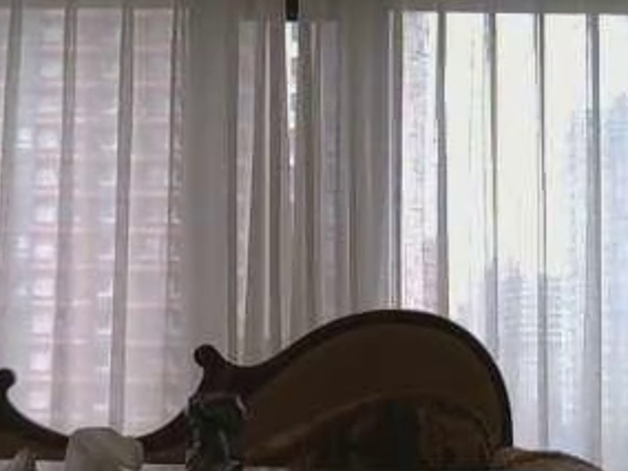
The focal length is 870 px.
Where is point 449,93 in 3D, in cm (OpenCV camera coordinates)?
(45.9, -48.2, 309.7)

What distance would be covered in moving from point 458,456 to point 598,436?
1124 millimetres

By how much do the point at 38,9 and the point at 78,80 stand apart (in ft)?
0.95

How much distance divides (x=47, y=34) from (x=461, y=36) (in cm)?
143.1

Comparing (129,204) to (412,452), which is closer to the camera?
(412,452)

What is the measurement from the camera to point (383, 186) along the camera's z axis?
9.942 feet

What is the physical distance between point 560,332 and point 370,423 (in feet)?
3.88

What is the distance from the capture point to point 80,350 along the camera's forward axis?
2821mm

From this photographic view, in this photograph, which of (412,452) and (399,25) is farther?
(399,25)

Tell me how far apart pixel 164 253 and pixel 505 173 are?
1190 millimetres

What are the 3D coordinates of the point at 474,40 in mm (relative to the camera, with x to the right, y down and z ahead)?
(545, -668, 3133)

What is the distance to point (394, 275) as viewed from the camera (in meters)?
2.99

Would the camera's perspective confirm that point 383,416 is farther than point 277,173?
No

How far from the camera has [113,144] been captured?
9.622 feet

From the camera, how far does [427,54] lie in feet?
10.21

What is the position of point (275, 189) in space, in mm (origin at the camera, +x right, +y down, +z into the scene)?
(-136, -156, 2976)

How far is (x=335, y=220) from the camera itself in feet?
9.84

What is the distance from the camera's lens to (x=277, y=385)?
2277 millimetres

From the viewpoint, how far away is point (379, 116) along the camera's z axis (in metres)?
3.06

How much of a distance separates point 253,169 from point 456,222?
71.4 centimetres

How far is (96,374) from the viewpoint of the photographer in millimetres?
2815
